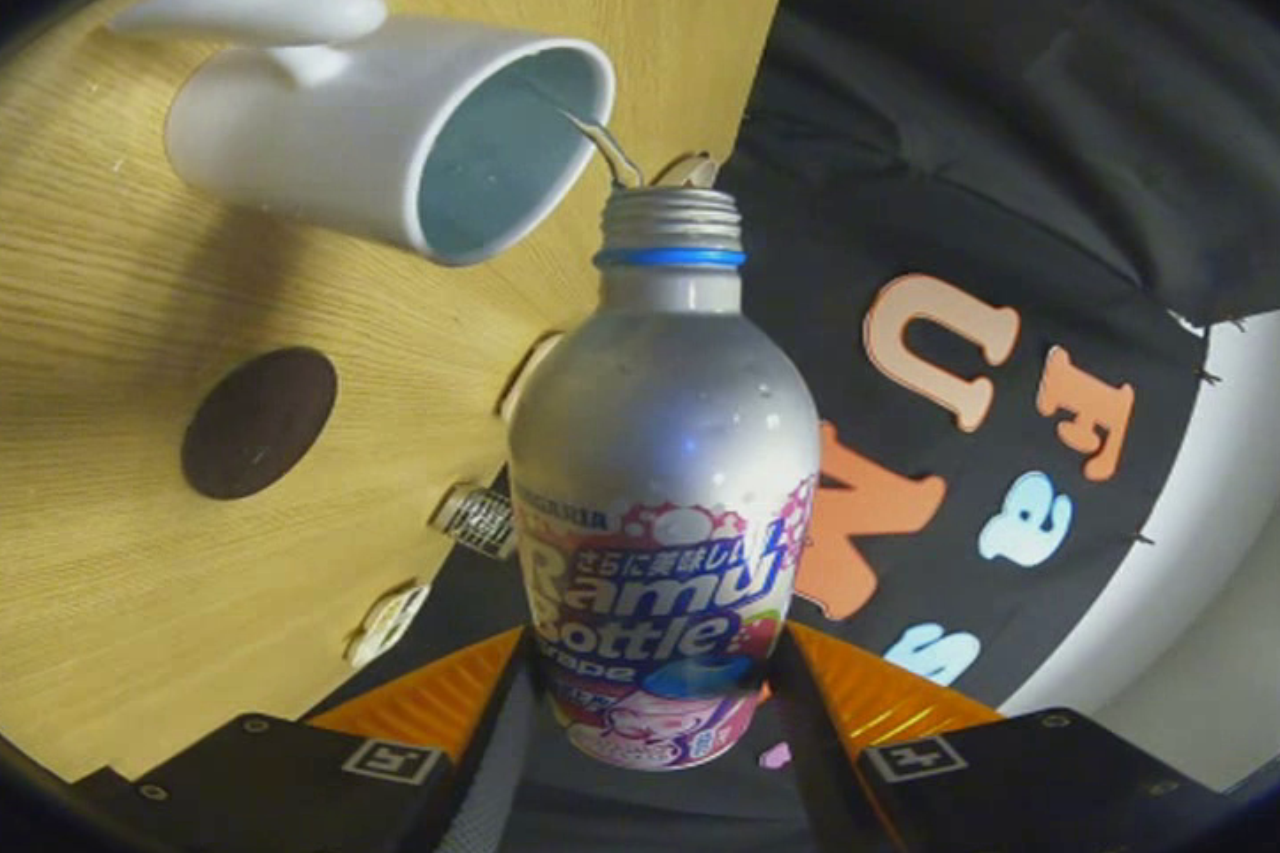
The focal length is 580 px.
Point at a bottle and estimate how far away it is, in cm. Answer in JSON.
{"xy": [668, 423], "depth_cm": 9.2}
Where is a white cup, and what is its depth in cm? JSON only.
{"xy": [369, 122], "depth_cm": 9.3}
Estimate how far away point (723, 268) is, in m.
0.100
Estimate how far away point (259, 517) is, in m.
0.251
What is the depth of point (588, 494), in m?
0.096
